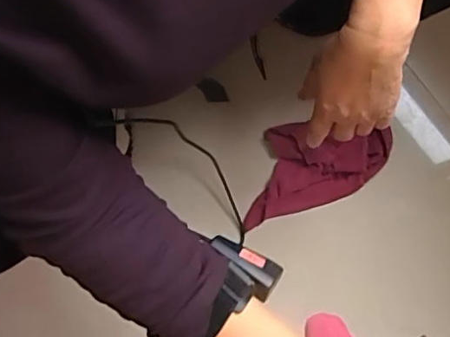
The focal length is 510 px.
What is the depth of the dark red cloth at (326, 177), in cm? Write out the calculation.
Edges: (245, 230), (389, 128)
True span ≈ 26.4 cm
Apparent span = √((389 - 245)² + (230 - 128)²) = 176 px
Depth = focal length · true span / apparent span = 510 · 26.4 / 176 = 76.5 cm
